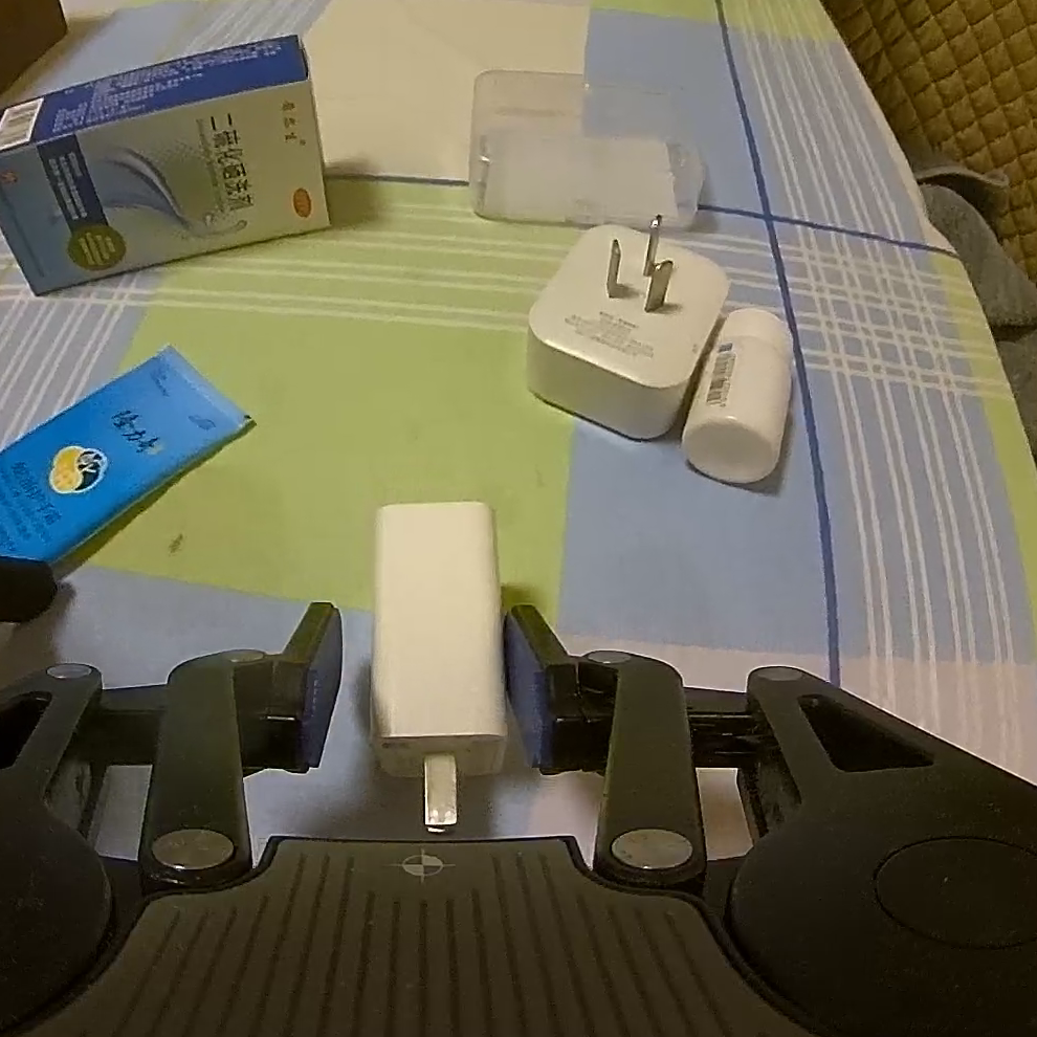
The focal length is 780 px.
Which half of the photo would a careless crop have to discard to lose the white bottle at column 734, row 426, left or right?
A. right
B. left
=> A
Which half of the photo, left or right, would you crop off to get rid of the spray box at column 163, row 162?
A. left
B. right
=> A
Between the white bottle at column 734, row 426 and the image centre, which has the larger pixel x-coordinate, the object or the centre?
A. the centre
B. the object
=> B
